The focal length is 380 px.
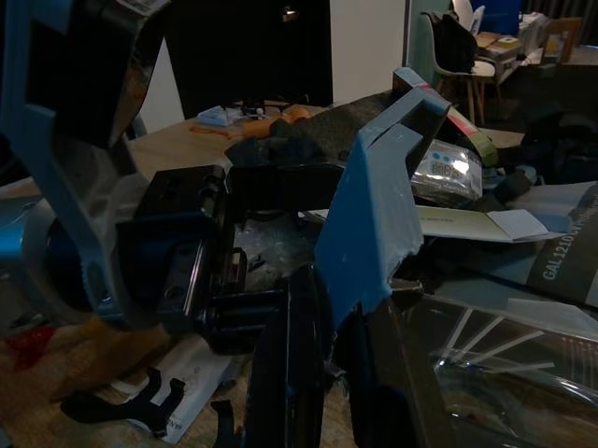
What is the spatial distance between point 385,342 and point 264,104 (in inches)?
27.87

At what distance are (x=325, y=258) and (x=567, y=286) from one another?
8.69 inches

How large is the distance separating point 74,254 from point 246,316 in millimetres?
67

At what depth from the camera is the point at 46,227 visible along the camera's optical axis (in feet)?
0.454

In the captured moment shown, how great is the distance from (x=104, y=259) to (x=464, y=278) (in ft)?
0.761

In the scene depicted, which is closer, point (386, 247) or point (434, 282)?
point (386, 247)

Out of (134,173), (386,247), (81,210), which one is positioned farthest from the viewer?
(134,173)

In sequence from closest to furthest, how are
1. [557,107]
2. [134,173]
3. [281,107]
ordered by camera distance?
1. [134,173]
2. [557,107]
3. [281,107]

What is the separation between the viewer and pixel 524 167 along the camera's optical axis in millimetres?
327

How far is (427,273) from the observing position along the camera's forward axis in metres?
0.268

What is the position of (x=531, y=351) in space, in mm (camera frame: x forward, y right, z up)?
(186, 114, -66)

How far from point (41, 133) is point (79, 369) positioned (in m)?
0.199

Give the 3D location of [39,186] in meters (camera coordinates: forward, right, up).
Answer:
(0.109, -0.074, 0.009)

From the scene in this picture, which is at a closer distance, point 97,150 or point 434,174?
point 97,150

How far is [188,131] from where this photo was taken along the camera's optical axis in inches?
26.85

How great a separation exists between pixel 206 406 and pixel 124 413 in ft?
0.147

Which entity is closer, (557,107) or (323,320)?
(323,320)

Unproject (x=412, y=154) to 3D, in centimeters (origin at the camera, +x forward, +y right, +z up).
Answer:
(10.1, 3.0, 1.7)

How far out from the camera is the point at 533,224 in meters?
0.247

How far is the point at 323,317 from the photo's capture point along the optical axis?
85mm

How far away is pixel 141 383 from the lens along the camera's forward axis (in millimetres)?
225

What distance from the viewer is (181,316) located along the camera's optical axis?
112 mm

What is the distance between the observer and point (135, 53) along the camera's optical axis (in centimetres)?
10.0
